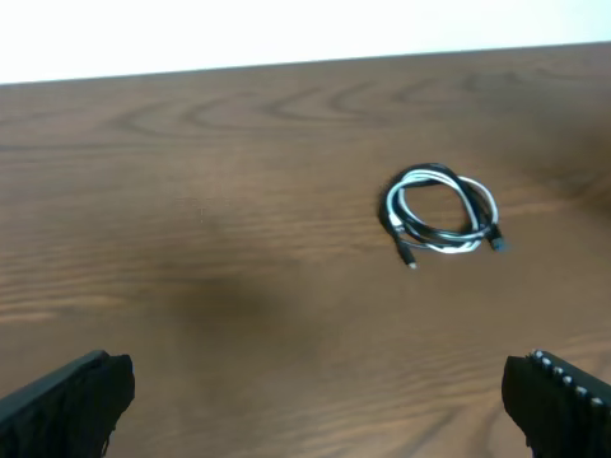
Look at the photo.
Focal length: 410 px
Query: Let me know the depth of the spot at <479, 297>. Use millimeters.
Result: 449
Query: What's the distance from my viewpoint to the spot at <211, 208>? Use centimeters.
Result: 47.8
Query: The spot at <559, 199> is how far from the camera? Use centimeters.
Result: 54.3
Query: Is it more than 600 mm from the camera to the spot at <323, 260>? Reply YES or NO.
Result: NO
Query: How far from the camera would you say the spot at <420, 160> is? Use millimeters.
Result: 556
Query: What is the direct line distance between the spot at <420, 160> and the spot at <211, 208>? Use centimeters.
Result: 28.3
